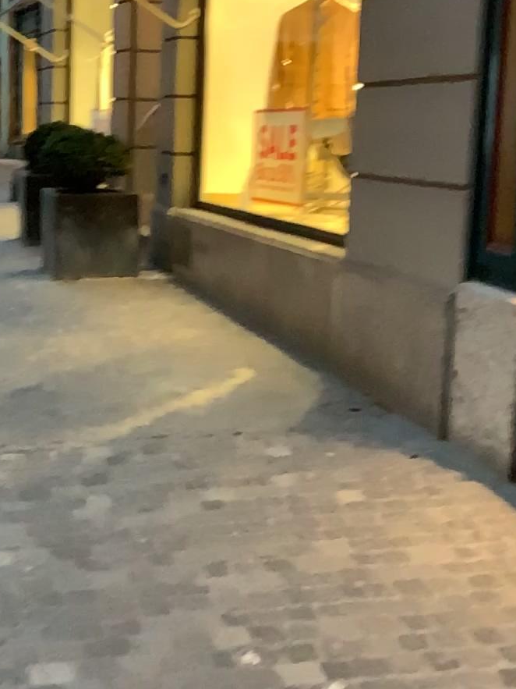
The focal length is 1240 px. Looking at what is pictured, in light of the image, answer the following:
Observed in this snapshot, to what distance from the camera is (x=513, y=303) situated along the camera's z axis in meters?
4.27

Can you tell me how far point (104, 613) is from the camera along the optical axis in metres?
3.11

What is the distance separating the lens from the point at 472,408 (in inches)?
180

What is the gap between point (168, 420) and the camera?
4846 millimetres

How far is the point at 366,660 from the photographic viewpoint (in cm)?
291

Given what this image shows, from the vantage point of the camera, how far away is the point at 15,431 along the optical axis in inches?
182

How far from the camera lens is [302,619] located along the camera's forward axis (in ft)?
10.2
